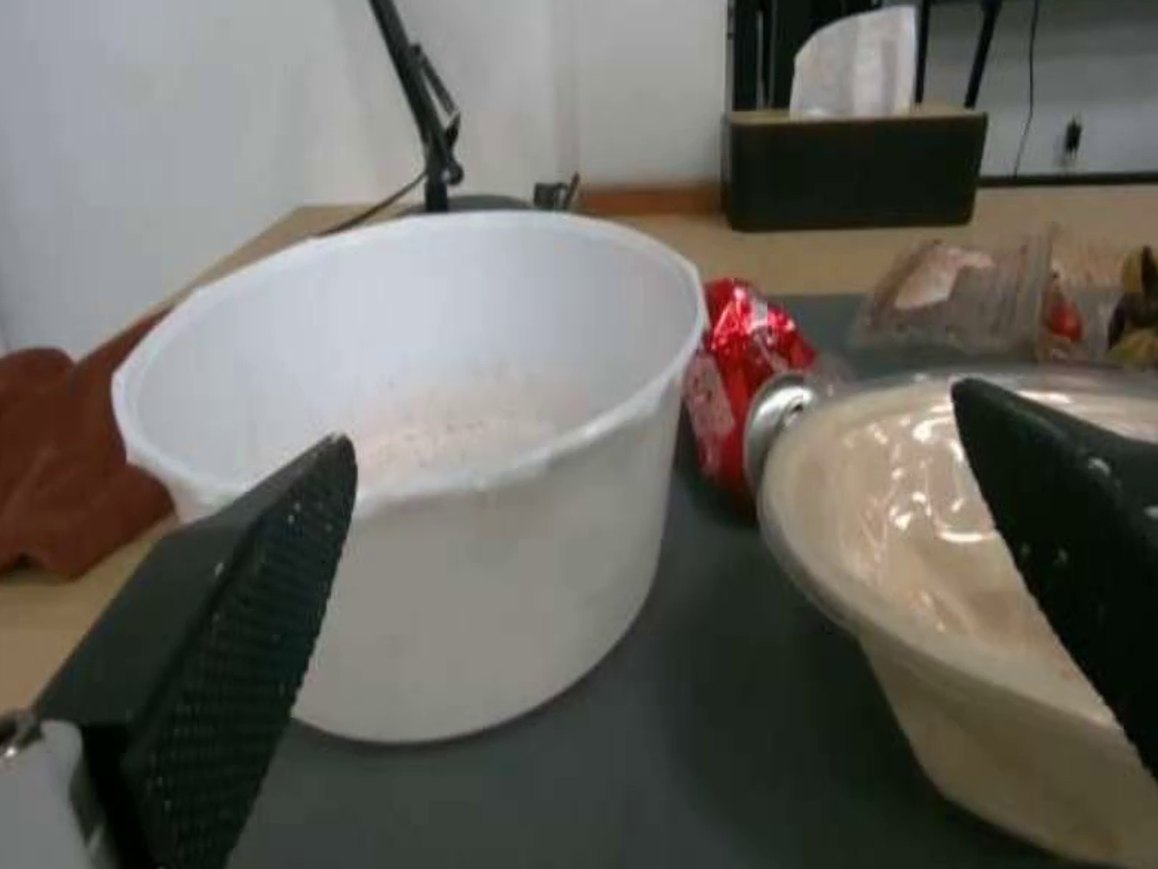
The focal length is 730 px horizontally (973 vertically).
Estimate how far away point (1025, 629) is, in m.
0.244
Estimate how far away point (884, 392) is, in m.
0.272
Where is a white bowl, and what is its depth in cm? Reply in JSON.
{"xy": [417, 449], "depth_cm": 38.0}
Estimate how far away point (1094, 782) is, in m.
0.173
